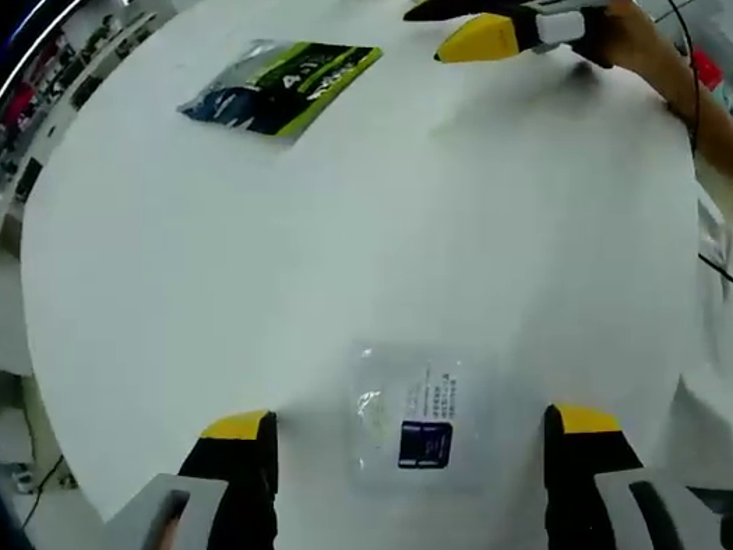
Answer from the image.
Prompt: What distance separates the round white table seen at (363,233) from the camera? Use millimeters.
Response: That's 140 millimeters.

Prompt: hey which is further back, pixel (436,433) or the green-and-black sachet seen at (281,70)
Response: The green-and-black sachet seen at (281,70), it's more distant.

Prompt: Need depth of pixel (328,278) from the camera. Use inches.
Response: It's 5.3 inches away.

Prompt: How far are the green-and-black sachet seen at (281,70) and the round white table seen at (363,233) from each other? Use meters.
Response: Estimated: 0.173 meters.

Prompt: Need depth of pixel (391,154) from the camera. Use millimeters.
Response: The camera is 153 millimeters from pixel (391,154).

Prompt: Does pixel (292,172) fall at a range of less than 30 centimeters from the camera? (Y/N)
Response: Y

